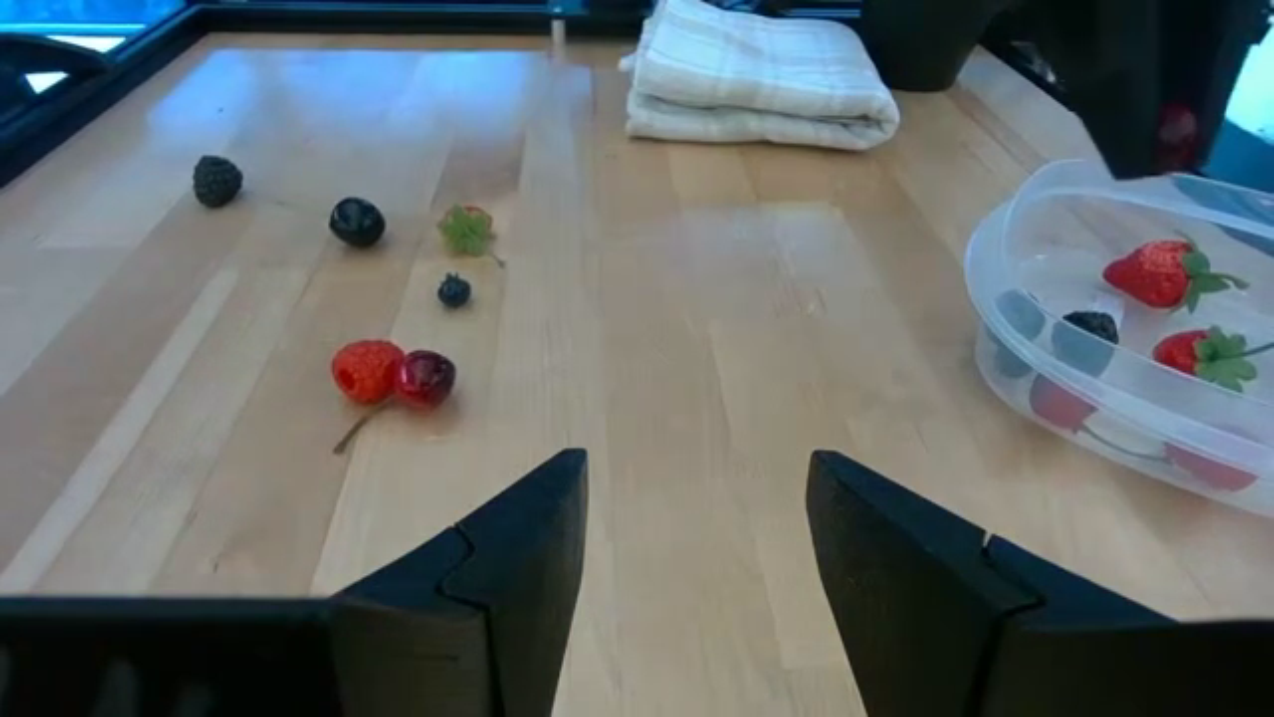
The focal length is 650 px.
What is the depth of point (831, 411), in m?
0.256
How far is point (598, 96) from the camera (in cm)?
47.8
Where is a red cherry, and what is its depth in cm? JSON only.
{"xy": [426, 369], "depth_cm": 24.1}
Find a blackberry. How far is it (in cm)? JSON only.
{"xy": [355, 222], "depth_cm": 31.5}
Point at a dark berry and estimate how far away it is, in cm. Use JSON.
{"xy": [219, 178], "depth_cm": 34.3}
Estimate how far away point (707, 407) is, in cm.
25.5
